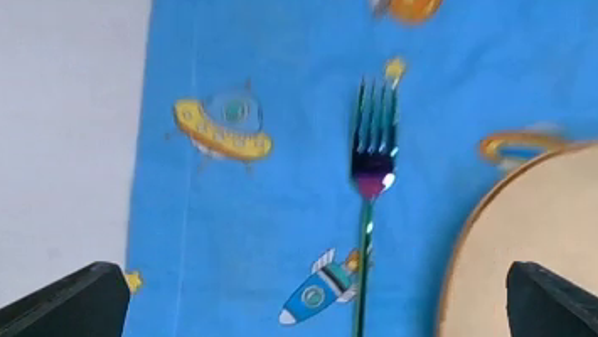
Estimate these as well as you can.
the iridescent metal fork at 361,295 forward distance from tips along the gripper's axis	9.6cm
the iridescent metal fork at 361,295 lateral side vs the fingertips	right
